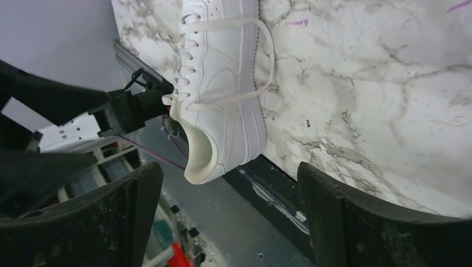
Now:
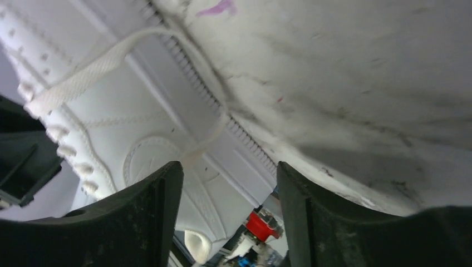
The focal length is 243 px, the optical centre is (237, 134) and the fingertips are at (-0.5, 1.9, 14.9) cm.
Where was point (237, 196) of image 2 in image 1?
[243, 141]
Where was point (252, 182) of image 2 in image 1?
[253, 138]
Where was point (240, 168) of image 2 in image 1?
[251, 125]
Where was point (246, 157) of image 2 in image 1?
[256, 120]
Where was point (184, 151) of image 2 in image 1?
[235, 91]
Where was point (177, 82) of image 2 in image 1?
[249, 53]
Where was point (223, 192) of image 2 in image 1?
[239, 131]
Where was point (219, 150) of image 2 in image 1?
[246, 105]
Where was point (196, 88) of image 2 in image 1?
[251, 61]
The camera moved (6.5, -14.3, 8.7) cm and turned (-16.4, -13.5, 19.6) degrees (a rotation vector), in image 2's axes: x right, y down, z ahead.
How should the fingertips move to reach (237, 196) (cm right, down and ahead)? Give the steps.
Same point in image 1: (243, 141)
Lens distortion: small
Without the rotation = (243, 141) rotated by (16.4, 13.5, -19.6) degrees = (292, 57)
Parallax in y = 57 - 196 = -139 px
Pixels from centre = 57 - 134 = -77 px
Depth = (focal length * move down - pixels from centre * move ahead) / parallax = (243 * (-14.3) - (-77) * 8.7) / (-139) = (-3474.9 - (-669.9)) / (-139) = -2805 / (-139) = 20.2 cm
Right of the camera = (x - centre x) * depth / focal length = (237 - 237) * 20.2 / 243 = 0.0 cm
Down from the camera = (y - centre y) * depth / focal length = (196 - 134) * 20.2 / 243 = 5.2 cm
From the fingertips = (right, down, depth) - fingertips = (0.0, 5.2, 20.2) - (-0.5, 1.9, 14.9) = (0.5, 3.3, 5.3) cm
Between the fingers? no
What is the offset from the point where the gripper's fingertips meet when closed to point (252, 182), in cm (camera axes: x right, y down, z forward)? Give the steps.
Same point in image 1: (253, 138)
Lens distortion: small
Without the rotation = (253, 138) rotated by (16.4, 13.5, -19.6) degrees = (302, 50)
Parallax in y = 50 - 182 = -132 px
Pixels from centre = 50 - 134 = -84 px
Depth = (focal length * move down - pixels from centre * move ahead) / parallax = (243 * (-14.3) - (-84) * 8.7) / (-132) = (-3474.9 - (-730.8)) / (-132) = -2744.1 / (-132) = 20.8 cm
Right of the camera = (x - centre x) * depth / focal length = (252 - 237) * 20.8 / 243 = 1.3 cm
Down from the camera = (y - centre y) * depth / focal length = (182 - 134) * 20.8 / 243 = 4.1 cm
From the fingertips = (right, down, depth) - fingertips = (1.3, 4.1, 20.8) - (-0.5, 1.9, 14.9) = (1.8, 2.2, 5.9) cm
Between the fingers? no
